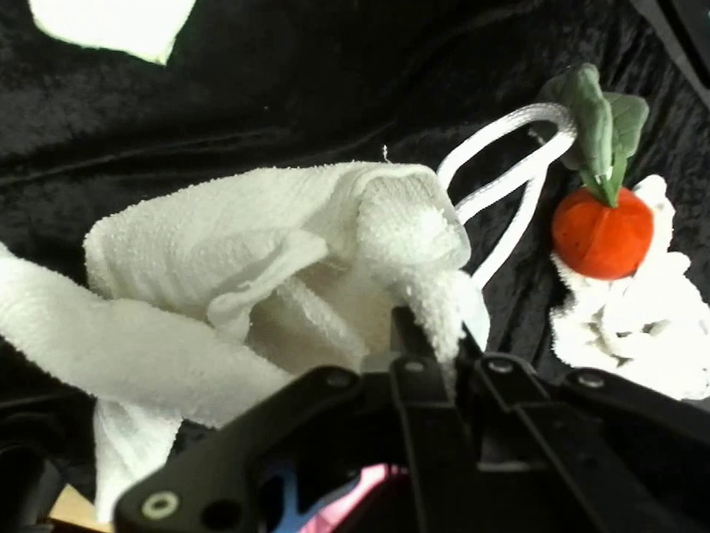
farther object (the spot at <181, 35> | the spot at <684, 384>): spot at <684, 384>
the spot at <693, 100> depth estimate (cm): 57.4
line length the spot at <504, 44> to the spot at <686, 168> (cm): 27.5
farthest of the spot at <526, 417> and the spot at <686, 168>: spot at <686, 168>
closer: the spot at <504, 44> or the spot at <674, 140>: spot at <504, 44>
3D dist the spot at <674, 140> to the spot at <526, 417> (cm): 57.6
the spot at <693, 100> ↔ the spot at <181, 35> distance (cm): 51.2
